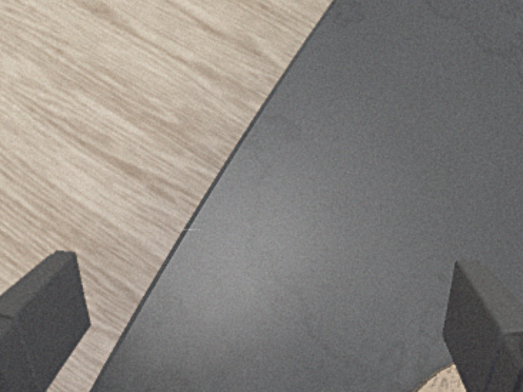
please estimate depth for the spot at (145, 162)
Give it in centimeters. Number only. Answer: 96.8
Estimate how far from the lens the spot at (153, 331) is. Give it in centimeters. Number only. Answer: 16.3
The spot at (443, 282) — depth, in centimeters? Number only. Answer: 19.1
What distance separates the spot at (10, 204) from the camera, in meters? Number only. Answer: 0.885
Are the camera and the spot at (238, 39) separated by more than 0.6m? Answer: Yes
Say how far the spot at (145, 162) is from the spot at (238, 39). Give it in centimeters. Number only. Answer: 39.1
